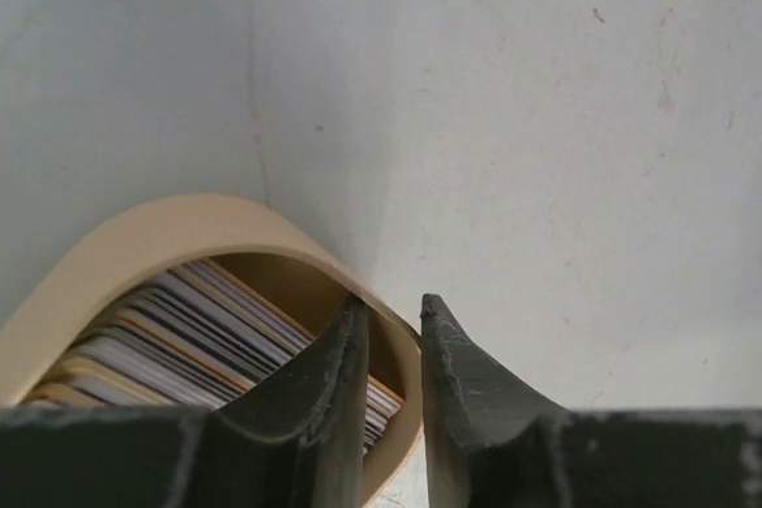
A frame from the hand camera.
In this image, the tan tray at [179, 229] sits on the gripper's left.
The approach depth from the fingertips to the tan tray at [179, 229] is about 0.7 cm.
